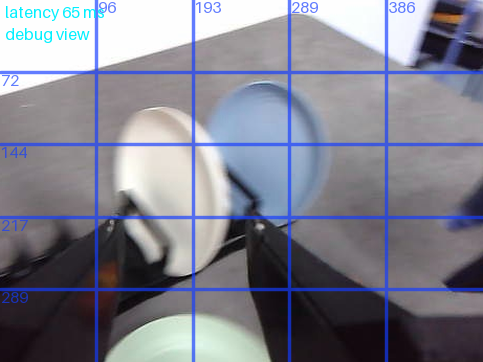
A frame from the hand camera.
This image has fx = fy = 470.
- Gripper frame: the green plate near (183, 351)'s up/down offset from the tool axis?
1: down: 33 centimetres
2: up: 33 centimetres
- 1
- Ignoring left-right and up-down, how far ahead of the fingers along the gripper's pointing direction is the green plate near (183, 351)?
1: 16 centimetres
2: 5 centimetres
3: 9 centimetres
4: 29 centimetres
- 4
